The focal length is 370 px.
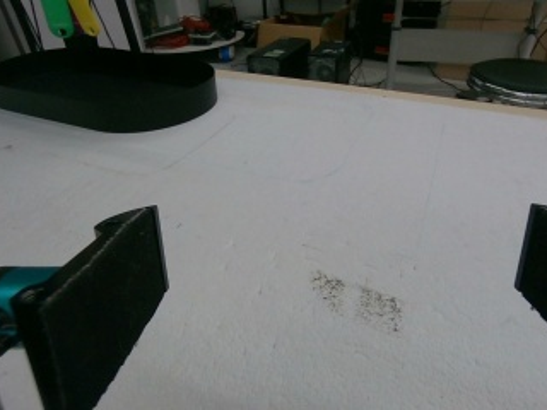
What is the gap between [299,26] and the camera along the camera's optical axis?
2.500 m

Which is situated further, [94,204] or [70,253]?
[94,204]

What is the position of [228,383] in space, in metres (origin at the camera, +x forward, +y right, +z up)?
(0.160, -0.019, -0.076)

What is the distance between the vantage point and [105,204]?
27.4 centimetres

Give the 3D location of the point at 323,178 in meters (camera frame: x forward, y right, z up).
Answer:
(0.285, 0.039, 0.020)

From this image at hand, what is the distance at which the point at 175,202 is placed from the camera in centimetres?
27.1

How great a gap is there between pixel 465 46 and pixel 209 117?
5.770 feet

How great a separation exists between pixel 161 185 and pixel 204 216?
0.182 feet

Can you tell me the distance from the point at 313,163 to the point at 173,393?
200 millimetres

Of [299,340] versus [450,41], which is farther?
[450,41]

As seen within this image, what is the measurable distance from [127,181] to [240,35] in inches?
125.51

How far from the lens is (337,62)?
1770 millimetres

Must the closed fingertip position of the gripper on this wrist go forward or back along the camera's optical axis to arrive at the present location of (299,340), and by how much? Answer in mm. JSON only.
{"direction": "forward", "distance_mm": 63}

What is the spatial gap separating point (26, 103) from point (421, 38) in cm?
176.7

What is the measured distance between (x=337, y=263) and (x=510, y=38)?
1.926m

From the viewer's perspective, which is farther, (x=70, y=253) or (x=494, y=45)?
(x=494, y=45)

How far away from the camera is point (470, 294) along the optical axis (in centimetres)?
18.8

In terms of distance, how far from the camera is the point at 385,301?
18.8 cm

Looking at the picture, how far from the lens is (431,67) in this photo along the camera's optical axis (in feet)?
8.715

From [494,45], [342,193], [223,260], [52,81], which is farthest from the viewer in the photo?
[494,45]

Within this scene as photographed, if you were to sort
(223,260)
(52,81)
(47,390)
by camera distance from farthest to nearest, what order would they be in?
(52,81) > (223,260) > (47,390)

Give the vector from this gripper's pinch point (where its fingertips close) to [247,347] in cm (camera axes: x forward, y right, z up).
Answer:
(6.2, -2.9, -6.0)

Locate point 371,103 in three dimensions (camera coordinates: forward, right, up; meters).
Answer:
(0.402, 0.109, 0.112)

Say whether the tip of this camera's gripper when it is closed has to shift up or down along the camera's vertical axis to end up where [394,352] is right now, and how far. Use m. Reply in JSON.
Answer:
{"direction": "down", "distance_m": 0.061}

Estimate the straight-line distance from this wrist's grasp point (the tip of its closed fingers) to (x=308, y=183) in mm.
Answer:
172

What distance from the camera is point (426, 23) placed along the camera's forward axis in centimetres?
246.1

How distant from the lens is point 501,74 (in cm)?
106.2
